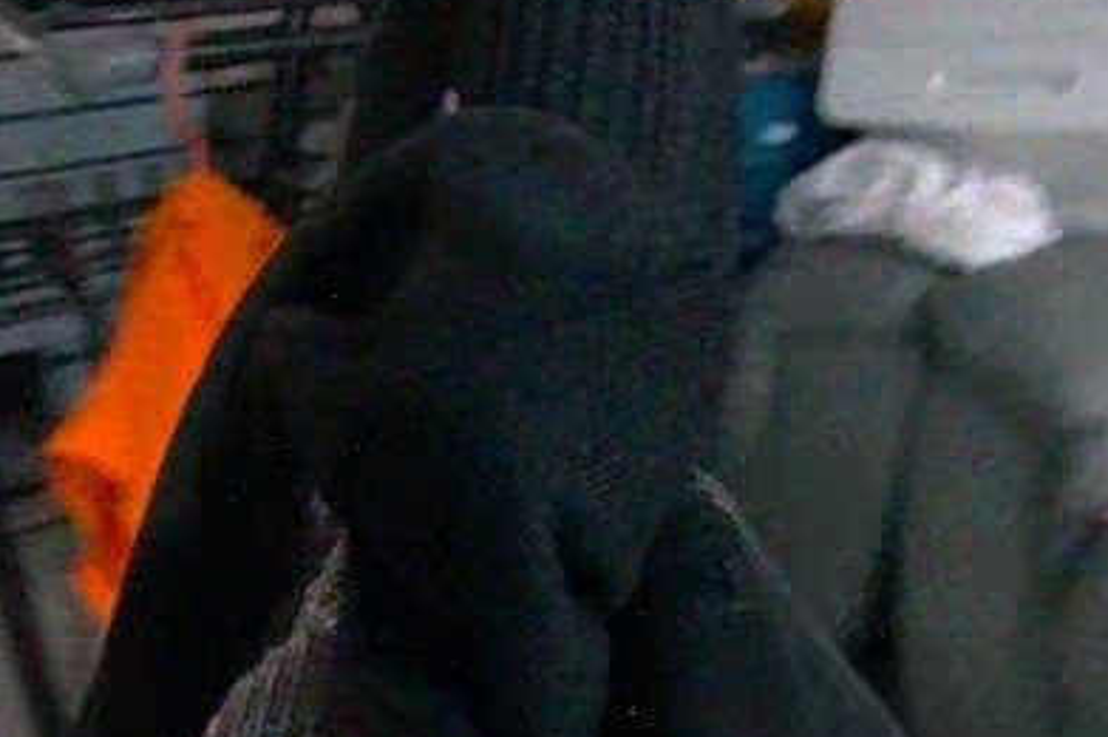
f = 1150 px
longest side of the white garment near 967,214 (centimetres) = 24.9
farther from lens, the white garment near 967,214 or the cloth near 211,239 = white garment
